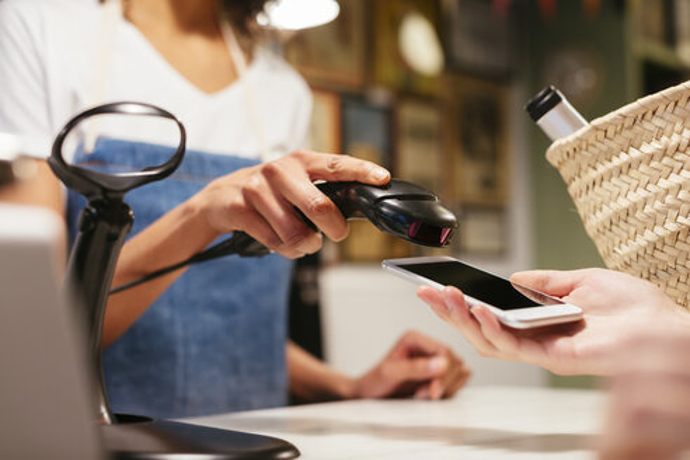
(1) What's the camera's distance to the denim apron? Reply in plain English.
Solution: The depth is 1190 millimetres.
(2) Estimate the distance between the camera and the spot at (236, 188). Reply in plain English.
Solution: 880 millimetres or so.
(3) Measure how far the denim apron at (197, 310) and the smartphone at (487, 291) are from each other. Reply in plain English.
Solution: 461 millimetres
